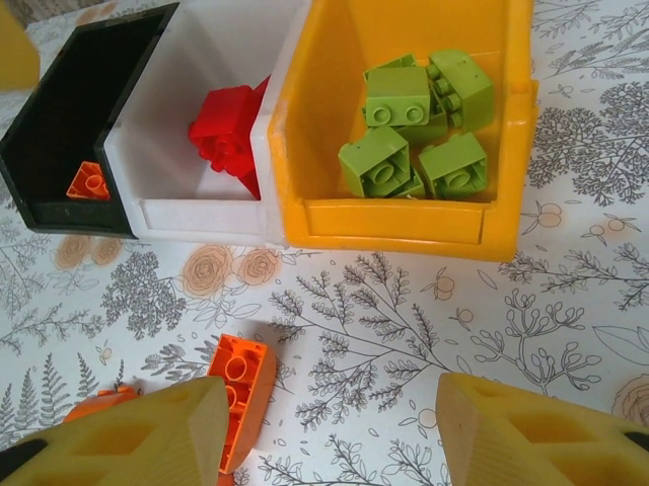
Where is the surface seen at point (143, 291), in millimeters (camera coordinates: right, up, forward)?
(-135, -36, 290)

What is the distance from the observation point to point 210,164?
0.321 m

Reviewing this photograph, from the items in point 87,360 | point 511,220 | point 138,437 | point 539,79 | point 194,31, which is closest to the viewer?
point 138,437

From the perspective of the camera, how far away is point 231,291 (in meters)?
0.263

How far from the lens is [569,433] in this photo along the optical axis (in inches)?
2.66

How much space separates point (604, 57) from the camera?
24.6 centimetres

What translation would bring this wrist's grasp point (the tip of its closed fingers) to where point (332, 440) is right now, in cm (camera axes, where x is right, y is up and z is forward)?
(0.1, -6.6, 10.8)

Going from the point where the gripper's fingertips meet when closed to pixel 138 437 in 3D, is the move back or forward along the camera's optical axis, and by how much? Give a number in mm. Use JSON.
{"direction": "back", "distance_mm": 22}

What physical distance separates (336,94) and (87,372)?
254mm

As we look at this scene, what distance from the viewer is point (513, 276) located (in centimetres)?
20.7

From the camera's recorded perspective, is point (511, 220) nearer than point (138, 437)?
No

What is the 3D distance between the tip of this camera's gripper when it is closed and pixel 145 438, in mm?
42

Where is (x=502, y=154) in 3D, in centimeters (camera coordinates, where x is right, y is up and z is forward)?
(7.4, 3.7, 16.6)

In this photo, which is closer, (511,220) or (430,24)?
(511,220)

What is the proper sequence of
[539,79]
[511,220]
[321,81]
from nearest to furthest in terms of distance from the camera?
1. [511,220]
2. [321,81]
3. [539,79]

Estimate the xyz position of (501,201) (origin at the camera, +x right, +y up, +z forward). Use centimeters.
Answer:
(7.6, 1.8, 17.3)

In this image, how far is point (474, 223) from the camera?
0.184 meters

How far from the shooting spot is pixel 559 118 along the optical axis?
238 mm

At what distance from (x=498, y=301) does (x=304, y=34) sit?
183mm

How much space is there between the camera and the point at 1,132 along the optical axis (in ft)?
1.583

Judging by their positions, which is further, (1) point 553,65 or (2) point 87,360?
(2) point 87,360

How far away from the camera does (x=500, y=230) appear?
0.179 m

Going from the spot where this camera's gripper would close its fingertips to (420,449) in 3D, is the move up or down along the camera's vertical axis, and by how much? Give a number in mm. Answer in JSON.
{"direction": "down", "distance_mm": 62}

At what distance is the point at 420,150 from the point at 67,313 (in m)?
0.291

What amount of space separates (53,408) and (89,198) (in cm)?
14.9

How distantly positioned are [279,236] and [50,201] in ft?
0.667

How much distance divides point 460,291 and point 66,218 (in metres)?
0.289
